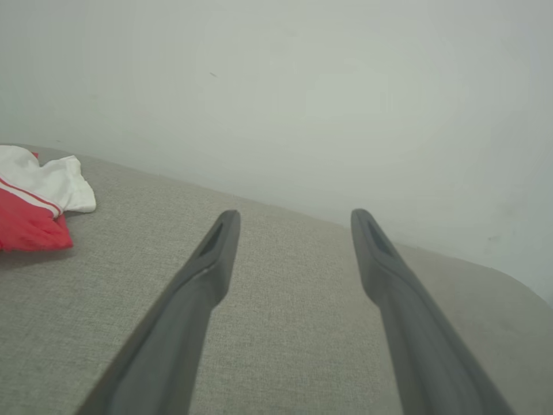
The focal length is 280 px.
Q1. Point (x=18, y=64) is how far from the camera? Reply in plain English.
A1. About 21.1in from the camera.

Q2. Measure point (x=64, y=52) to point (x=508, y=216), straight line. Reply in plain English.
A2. Best guess: 43.5in.

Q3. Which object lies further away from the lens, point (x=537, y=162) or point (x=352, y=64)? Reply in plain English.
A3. That would be point (x=537, y=162).

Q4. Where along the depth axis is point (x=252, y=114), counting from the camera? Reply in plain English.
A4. Depth: 23.1in.

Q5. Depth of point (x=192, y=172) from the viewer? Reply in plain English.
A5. Estimated at 25.3in.

